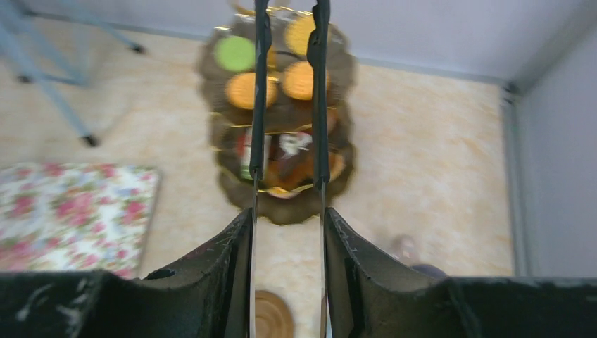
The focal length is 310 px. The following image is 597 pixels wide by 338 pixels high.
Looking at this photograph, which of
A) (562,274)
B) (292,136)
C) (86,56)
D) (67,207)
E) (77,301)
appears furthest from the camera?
(86,56)

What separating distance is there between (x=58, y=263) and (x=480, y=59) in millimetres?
868

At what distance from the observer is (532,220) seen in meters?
0.522

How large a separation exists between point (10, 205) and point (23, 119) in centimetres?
19.2

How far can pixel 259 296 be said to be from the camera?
0.461m

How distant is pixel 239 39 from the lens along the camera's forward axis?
0.344 metres

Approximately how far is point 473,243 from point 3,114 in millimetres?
933

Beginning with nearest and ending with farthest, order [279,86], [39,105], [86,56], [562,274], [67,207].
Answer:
[279,86] → [562,274] → [67,207] → [39,105] → [86,56]

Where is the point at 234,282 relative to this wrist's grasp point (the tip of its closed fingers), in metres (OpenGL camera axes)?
(-0.014, -0.010, 0.066)

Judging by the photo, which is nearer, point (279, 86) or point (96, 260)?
point (279, 86)

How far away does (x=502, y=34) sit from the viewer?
56.9 cm

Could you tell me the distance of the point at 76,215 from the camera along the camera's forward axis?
0.523 m

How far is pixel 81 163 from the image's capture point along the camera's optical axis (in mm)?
563

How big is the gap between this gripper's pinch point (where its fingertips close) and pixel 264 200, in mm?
367

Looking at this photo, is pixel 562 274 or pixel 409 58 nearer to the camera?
pixel 562 274

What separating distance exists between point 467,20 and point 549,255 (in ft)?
1.427

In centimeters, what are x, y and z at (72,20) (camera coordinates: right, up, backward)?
(-55.3, 36.8, -73.3)

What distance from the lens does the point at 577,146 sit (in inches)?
18.86

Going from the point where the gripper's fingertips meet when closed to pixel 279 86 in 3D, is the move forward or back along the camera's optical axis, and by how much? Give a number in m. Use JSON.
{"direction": "forward", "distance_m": 0.185}

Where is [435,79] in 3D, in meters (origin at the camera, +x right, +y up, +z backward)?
(0.288, 0.192, -0.638)

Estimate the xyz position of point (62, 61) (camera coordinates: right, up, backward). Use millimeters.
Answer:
(-478, 221, -607)

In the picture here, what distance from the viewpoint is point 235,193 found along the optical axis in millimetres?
504

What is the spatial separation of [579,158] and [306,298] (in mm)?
478

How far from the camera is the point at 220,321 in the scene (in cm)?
6.8

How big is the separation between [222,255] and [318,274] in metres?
0.422

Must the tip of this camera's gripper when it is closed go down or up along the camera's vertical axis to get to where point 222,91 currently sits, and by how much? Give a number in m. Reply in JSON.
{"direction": "up", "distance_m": 0.105}

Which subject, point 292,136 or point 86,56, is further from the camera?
point 86,56
